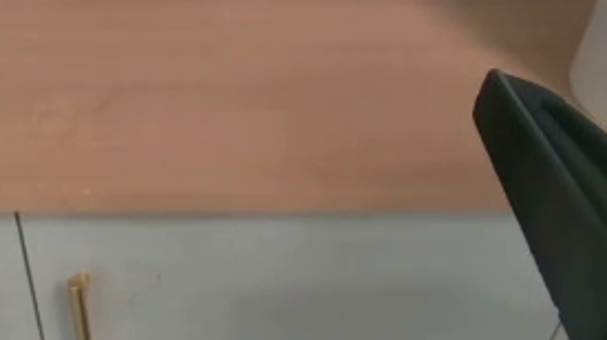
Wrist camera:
Q: Estimate how far the point at (603, 82) lies from the point at (374, 259) in the physical scene.
A: 19.7 centimetres
Q: In this picture, how far from the camera is the point at (603, 82)?
A: 53.4 centimetres
Q: The point at (208, 137) is how far from the camera?
A: 48.8 centimetres
Q: quick q: the point at (429, 124) under 90 centimetres from the cam?
A: yes
Q: distance from camera to the point at (268, 124)?
A: 50.6 centimetres
Q: What's the distance from my viewpoint to the point at (433, 241)?
A: 52.6 centimetres
Q: What is the depth value of the point at (449, 129)?
A: 52.4 centimetres
Q: Tell me the distance between the camera and the point at (374, 259).
A: 53.1 centimetres
